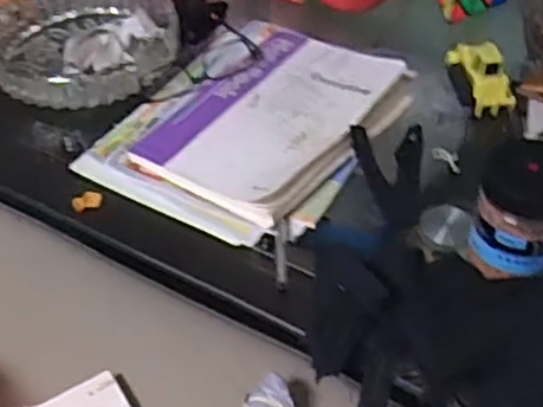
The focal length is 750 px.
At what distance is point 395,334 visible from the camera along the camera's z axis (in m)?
0.567

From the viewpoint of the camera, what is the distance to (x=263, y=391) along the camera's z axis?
59.5 cm

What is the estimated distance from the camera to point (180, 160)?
2.399ft

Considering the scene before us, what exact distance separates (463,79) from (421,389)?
0.417 metres

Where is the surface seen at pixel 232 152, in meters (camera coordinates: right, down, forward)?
(-0.038, -0.050, 0.734)

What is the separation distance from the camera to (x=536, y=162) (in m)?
0.597

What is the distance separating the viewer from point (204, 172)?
2.355ft

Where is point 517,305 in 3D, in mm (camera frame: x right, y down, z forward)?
(184, 76, 561)

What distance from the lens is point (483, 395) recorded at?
545mm

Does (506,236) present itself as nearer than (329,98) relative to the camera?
Yes

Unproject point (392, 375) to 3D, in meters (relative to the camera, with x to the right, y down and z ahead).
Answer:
(0.090, 0.129, 0.564)

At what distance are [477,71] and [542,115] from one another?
0.490ft

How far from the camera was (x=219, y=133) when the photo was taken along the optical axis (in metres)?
0.757

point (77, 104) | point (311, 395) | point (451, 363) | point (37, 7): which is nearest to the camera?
point (451, 363)

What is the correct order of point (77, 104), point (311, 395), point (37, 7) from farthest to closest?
1. point (37, 7)
2. point (77, 104)
3. point (311, 395)

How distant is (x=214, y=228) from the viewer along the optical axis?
69.8cm

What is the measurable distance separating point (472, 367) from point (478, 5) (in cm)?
57.5

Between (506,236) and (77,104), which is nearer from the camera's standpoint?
(506,236)

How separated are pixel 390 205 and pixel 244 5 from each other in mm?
443

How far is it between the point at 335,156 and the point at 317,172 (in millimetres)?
26

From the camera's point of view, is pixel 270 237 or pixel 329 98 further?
pixel 329 98

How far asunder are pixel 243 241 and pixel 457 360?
22.2 centimetres

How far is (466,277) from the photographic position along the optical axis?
2.023 ft
